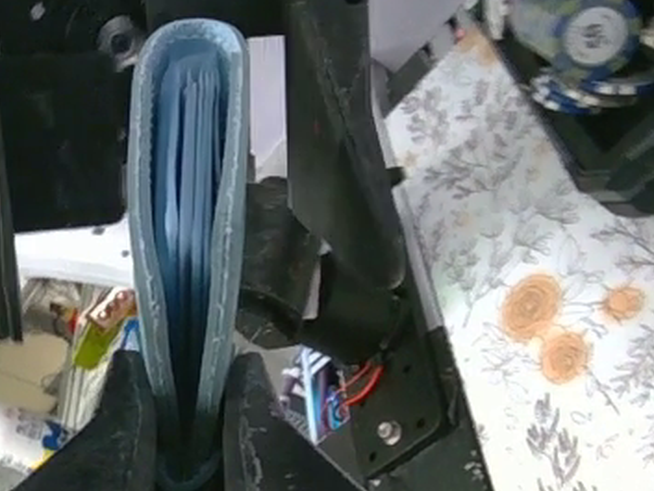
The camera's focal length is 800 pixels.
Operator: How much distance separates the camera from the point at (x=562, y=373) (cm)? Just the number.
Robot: 42.2
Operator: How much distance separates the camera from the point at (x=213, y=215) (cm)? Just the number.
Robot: 13.3
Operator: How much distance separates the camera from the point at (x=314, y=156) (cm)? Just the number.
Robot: 20.1
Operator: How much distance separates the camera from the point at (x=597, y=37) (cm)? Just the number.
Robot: 40.1
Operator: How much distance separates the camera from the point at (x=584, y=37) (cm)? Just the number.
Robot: 40.1
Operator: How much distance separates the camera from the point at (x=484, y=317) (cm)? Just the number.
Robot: 48.2
